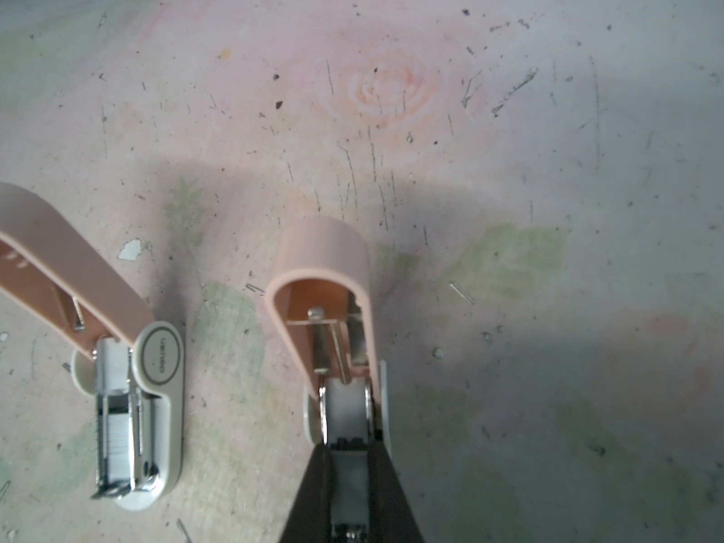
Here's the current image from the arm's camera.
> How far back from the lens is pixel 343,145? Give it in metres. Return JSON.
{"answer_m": 0.142}
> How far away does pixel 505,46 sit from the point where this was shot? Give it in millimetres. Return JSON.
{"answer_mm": 146}
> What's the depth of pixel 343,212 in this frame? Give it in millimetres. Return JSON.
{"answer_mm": 135}
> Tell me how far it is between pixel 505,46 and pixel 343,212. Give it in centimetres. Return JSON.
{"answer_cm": 10.2}
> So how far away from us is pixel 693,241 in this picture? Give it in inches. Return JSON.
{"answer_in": 4.8}
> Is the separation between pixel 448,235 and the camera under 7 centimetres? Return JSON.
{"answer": false}
